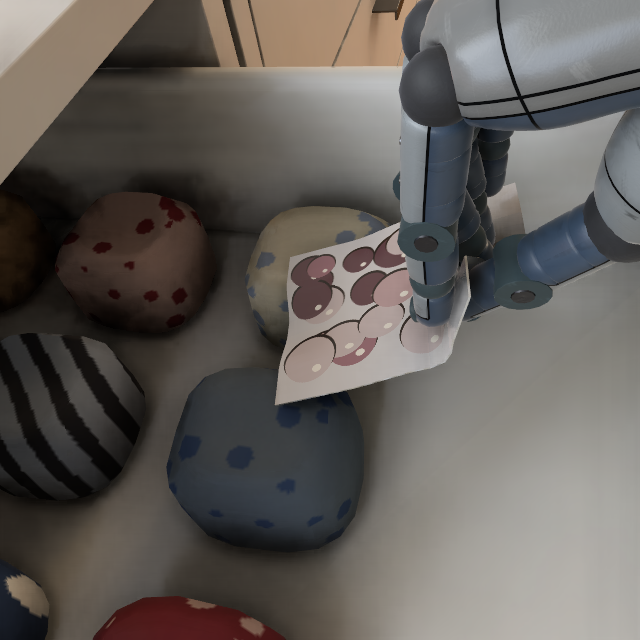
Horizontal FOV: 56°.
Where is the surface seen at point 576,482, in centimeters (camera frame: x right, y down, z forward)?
(10.2, 6.5, 24.1)

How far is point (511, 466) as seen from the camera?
0.816ft

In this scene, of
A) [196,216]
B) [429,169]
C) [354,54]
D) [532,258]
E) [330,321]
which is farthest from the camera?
[354,54]

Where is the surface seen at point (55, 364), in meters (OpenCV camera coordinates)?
(-0.113, 0.019, 0.258)

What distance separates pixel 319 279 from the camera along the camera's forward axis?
0.255 metres

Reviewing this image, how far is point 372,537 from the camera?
0.239m

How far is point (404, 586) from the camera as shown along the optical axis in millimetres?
226

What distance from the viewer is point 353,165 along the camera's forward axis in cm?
30.2

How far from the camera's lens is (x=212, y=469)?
214 mm

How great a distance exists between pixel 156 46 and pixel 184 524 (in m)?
0.231

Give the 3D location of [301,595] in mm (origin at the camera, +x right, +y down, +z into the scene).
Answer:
(-7, 105, 229)

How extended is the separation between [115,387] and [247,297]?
0.094 m

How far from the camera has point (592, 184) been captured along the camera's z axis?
0.277 metres

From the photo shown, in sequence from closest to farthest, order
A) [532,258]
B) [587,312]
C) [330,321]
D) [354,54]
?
[532,258]
[330,321]
[587,312]
[354,54]

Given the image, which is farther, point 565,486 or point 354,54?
point 354,54

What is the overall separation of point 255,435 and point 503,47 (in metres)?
0.153

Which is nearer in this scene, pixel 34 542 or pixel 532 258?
pixel 532 258

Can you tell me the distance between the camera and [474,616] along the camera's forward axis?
0.710ft

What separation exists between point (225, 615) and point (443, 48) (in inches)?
6.75

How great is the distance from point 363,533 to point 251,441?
0.205ft

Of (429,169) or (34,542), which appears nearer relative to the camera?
(429,169)

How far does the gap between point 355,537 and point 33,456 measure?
13.1cm

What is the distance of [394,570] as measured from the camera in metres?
0.230
